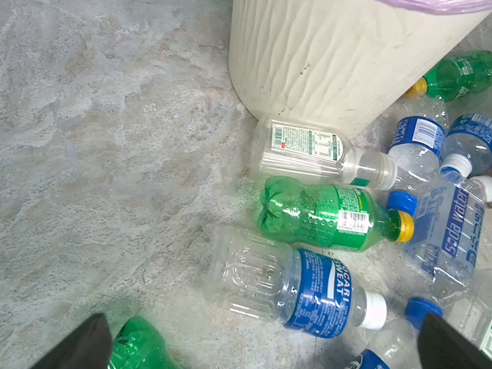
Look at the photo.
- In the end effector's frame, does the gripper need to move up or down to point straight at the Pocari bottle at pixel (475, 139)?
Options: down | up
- down
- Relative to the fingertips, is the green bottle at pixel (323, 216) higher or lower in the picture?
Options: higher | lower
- higher
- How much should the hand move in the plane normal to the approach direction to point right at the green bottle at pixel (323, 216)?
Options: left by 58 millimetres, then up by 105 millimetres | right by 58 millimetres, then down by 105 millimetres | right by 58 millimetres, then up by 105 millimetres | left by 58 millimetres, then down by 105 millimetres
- right by 58 millimetres, then down by 105 millimetres
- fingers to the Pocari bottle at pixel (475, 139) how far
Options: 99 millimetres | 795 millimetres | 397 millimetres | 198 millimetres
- 397 millimetres
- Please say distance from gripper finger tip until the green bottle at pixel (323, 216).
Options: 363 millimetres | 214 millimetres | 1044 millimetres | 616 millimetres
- 214 millimetres
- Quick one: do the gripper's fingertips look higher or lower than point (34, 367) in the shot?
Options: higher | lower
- higher
